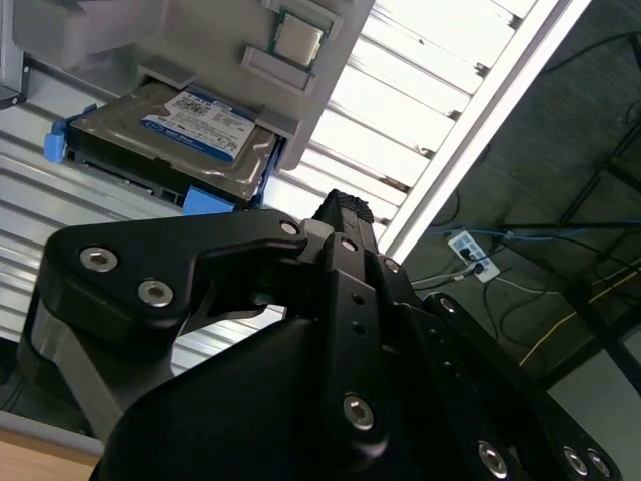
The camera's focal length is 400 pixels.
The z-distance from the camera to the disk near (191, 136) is 248mm.
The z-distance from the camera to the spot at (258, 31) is 308mm.
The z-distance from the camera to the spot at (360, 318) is 87mm.
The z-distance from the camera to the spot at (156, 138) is 228mm.
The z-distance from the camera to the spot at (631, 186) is 1102mm.
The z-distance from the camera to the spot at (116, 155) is 212mm.
